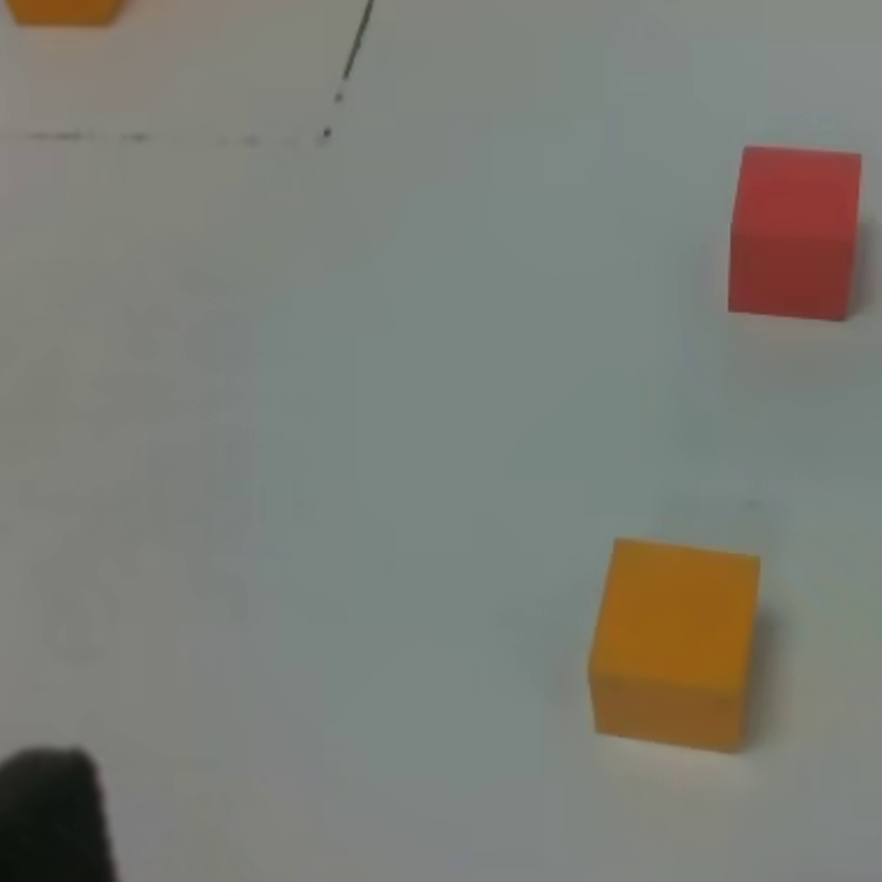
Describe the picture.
A red cube and an orange cube sit on a plain grey surface with thin dark lines, with part of another orange object at the top left and a dark gripper finger at the bottom left.
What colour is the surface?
The surface is grey.
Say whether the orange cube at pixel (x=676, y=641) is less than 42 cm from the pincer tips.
yes
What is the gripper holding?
The gripper doesn't appear to be holding anything.
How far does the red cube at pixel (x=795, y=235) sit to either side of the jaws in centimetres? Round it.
right by 6
